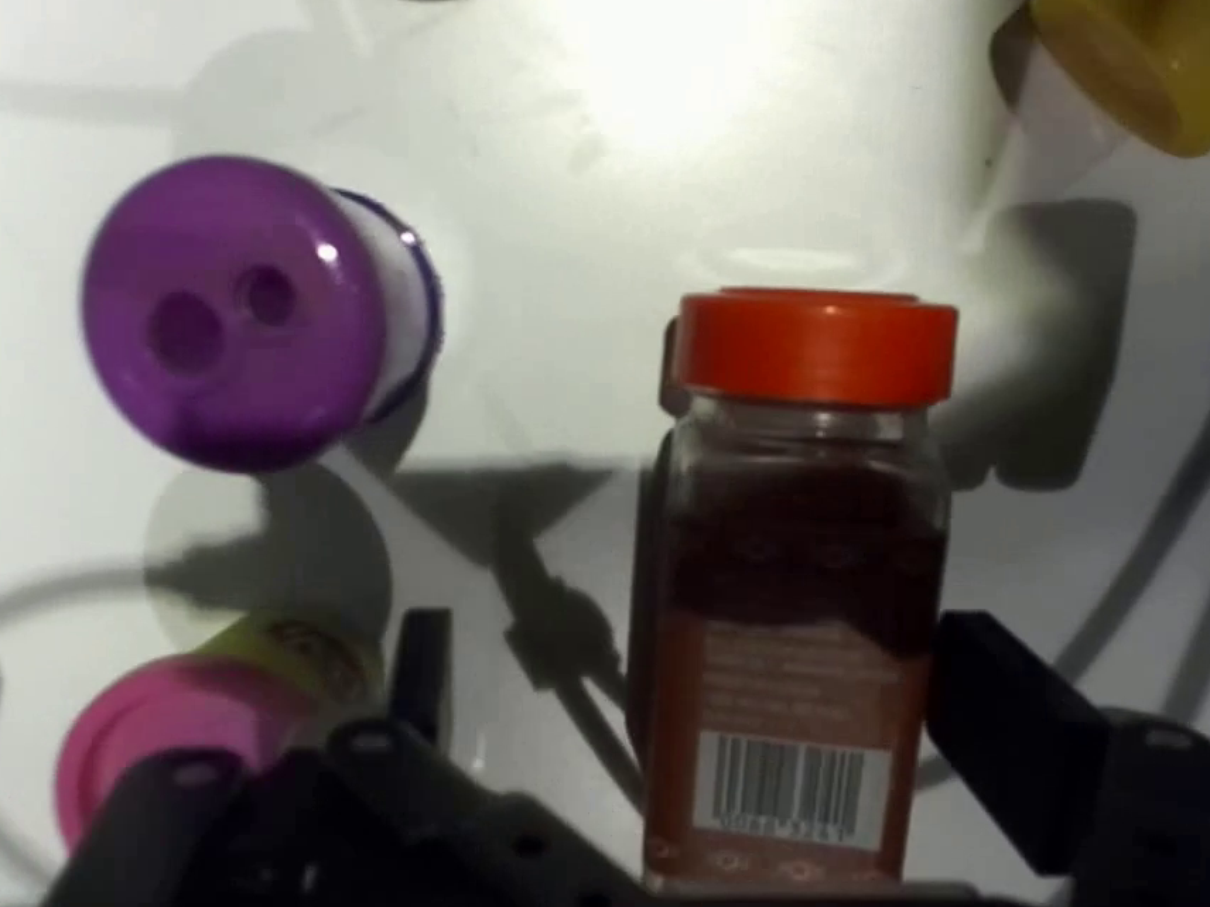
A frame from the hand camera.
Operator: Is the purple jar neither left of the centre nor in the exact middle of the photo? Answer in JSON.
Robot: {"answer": "no"}
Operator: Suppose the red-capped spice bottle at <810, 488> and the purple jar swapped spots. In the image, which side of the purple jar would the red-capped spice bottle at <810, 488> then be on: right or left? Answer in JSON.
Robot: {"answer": "left"}
